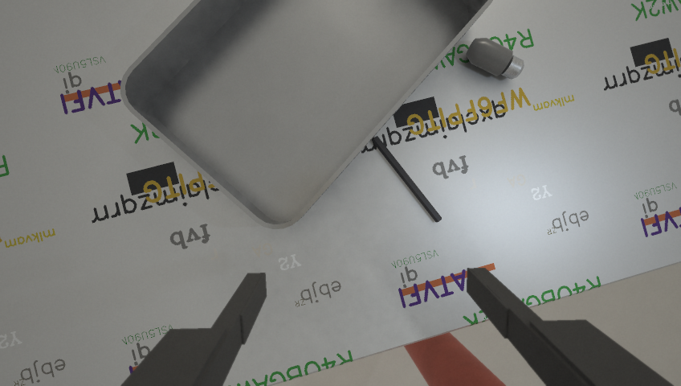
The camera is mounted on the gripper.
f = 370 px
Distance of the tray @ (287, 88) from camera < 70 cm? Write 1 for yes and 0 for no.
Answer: 1
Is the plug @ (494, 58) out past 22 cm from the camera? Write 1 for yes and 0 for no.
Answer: 1
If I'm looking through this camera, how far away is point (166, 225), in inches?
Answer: 11.3 in
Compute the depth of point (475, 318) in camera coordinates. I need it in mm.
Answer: 300 mm
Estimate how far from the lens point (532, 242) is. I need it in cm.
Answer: 30.5 cm
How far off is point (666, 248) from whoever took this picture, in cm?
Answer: 31.3 cm
